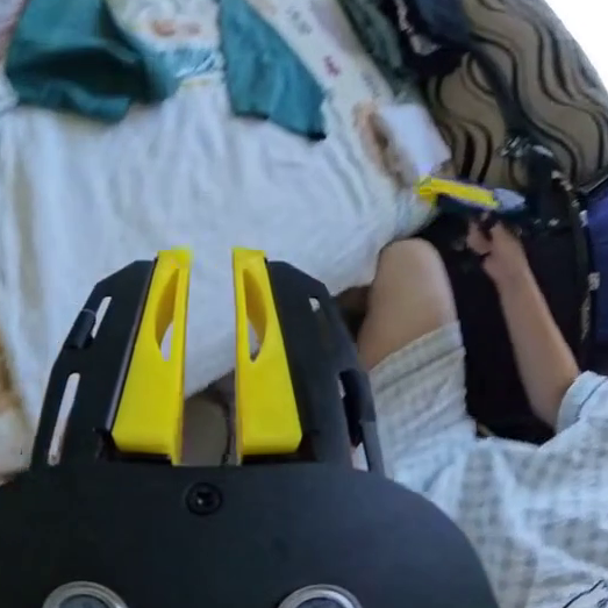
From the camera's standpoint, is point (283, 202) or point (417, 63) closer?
point (283, 202)

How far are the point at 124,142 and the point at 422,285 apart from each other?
62.3 cm

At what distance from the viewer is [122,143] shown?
0.328m

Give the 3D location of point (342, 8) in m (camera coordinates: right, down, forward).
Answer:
(0.201, -0.956, 0.817)

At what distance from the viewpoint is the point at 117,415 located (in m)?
0.063

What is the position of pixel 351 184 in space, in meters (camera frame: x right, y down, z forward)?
(0.106, -0.240, 0.650)

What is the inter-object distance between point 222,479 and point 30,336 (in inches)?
12.92

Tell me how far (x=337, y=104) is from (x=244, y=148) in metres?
0.343

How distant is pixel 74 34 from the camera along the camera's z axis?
258 mm

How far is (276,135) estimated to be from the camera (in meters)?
0.508

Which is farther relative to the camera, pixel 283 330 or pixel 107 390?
pixel 283 330

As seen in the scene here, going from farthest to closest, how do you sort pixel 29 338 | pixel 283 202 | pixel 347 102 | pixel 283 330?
pixel 347 102 > pixel 283 202 > pixel 29 338 > pixel 283 330

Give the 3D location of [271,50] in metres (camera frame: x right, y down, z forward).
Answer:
(-0.036, -0.483, 0.508)

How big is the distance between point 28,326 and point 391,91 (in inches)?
44.36

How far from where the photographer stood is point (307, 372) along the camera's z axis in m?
0.082

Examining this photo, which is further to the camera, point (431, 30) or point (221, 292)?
point (431, 30)

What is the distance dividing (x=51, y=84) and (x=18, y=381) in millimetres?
350

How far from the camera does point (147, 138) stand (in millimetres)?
351

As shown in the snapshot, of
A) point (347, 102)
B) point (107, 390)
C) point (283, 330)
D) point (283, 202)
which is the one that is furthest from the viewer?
point (347, 102)

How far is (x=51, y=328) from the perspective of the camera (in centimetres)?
27.1

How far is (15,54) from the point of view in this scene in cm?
20.1

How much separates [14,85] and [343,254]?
1.967 feet

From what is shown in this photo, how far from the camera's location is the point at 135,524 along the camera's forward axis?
44mm
